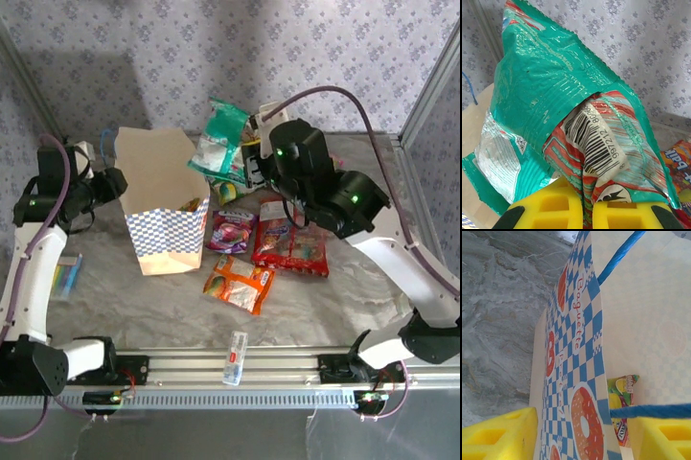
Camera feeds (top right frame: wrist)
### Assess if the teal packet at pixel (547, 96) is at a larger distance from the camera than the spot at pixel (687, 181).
No

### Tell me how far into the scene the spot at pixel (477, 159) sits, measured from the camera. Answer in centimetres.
Around 14.0 cm

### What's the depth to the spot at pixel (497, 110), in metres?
Around 0.100 m

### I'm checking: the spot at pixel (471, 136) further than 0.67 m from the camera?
No

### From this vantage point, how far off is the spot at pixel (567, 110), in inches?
Around 2.8 in

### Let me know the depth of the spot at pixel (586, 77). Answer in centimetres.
Around 8.0 cm

